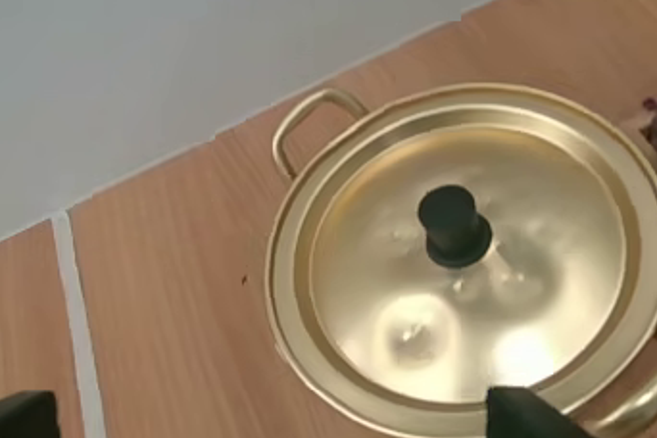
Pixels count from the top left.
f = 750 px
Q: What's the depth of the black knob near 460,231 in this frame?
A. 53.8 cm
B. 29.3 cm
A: B.
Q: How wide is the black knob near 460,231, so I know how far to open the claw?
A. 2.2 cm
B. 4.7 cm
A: A.
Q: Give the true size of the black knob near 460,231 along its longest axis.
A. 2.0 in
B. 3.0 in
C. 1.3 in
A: C.
